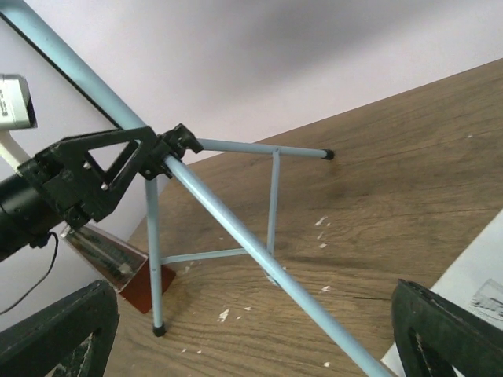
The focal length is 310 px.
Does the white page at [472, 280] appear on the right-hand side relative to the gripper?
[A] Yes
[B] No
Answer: A
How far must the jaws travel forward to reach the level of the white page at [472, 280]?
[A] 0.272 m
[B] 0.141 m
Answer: B
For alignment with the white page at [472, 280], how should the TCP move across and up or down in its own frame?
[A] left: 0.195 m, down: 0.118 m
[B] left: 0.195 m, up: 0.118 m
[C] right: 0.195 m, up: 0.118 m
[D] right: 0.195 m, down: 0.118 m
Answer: D
